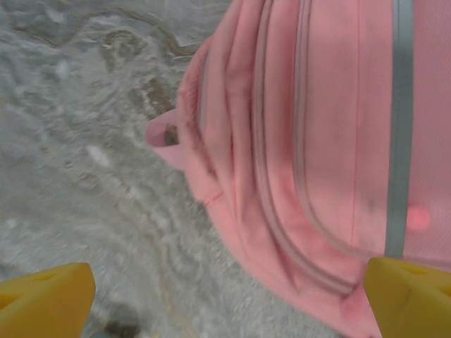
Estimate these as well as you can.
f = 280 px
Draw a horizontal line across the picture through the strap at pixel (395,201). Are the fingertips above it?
No.
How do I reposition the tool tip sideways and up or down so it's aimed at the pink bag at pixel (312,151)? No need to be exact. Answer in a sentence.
To line the gripper up with the pink bag, it should move 2 inches right and 0 inches up.
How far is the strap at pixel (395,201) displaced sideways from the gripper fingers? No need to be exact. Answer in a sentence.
Centering the tool tip on the strap at pixel (395,201) calls for a sideways translation of 4 inches right.
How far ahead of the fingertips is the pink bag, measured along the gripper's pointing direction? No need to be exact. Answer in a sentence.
The axial distance from the jaws to the pink bag is 3 inches.
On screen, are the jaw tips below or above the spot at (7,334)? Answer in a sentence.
The jaw tips appear above the spot at (7,334) in the frame.
